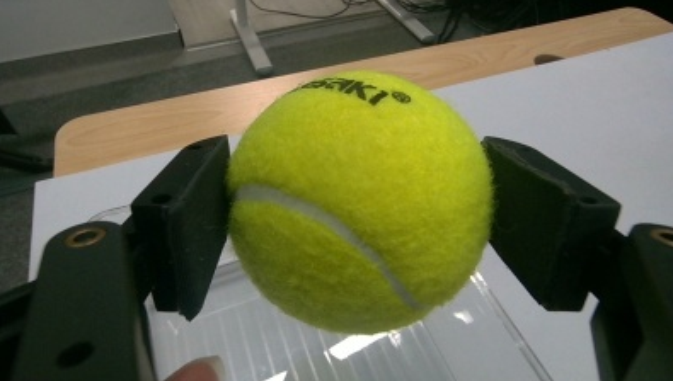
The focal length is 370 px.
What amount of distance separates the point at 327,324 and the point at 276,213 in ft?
0.101

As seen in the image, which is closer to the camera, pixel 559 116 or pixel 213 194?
pixel 213 194

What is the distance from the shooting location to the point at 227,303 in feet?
0.731

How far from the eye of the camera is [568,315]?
23.1 cm

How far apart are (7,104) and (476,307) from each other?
1.661 m

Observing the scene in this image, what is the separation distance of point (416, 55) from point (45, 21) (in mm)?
1596

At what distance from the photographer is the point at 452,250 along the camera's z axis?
83mm

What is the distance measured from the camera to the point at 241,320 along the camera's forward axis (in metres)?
0.217

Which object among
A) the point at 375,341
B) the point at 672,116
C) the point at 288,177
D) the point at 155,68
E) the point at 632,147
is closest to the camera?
the point at 288,177

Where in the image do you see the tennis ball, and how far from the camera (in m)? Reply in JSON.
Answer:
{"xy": [358, 198], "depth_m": 0.076}

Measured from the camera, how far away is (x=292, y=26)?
1.757 metres

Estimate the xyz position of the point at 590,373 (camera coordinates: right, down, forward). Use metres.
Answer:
(0.144, 0.104, 0.210)

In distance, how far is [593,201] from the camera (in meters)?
0.077

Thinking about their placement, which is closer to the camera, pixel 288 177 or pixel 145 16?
pixel 288 177

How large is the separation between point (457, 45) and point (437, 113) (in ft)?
1.452

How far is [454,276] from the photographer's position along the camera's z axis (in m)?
0.086

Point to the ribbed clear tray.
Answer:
[310,354]

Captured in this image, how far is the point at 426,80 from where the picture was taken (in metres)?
0.423

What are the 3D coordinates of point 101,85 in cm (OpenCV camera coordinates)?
(-89.3, -39.8, 137.4)
